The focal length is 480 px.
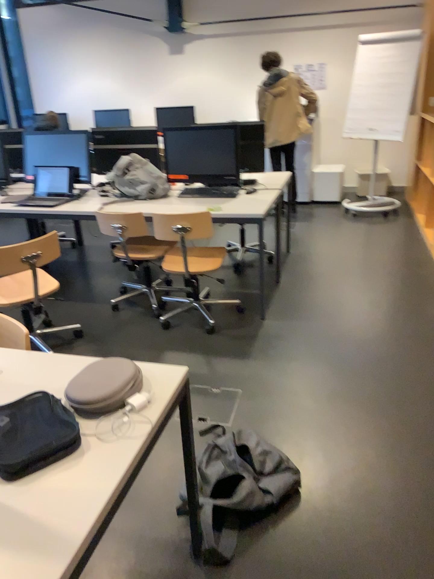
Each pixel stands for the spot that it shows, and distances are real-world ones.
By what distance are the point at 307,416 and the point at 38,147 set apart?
9.36 feet

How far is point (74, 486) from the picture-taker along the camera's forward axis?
3.19 ft

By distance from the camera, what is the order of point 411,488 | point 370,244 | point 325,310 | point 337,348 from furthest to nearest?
point 370,244 → point 325,310 → point 337,348 → point 411,488

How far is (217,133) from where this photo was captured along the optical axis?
3.41m

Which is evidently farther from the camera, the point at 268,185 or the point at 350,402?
the point at 268,185

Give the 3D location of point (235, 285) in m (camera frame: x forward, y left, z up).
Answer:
(3.70, -0.15, -0.01)

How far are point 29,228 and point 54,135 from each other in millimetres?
1046

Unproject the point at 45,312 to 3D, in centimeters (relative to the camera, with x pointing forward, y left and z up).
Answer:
(341, 121, -21)

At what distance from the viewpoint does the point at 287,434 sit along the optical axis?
7.09ft

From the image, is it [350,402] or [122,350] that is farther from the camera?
[122,350]

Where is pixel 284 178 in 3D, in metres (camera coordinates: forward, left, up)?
(4.00, -0.57, 0.87)

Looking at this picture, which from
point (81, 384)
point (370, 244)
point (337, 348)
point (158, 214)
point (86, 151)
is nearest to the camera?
point (81, 384)

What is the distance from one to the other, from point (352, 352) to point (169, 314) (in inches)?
49.7

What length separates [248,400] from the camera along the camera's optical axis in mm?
2404

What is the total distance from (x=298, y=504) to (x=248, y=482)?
0.20 m

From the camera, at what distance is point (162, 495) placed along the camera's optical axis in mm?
1869

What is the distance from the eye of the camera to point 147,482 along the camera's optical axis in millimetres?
1911

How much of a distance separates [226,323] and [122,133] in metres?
1.90

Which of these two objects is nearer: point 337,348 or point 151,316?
point 337,348

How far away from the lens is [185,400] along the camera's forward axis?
139cm

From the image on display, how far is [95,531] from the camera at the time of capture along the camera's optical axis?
89cm

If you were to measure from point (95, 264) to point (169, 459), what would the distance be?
104 inches

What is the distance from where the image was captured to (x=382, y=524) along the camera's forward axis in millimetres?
1692
